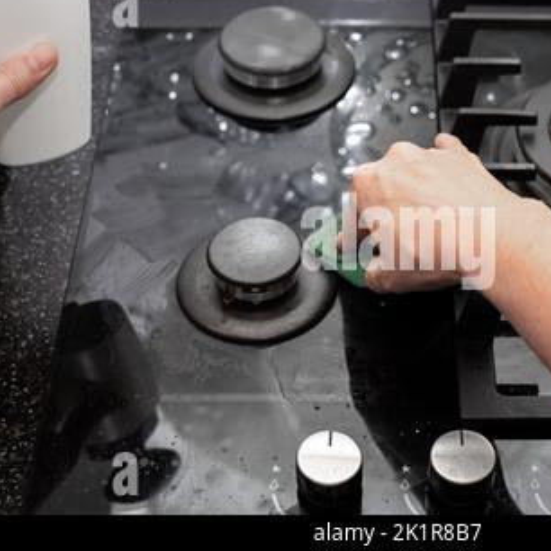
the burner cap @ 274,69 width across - 115 mm
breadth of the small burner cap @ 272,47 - 72 mm
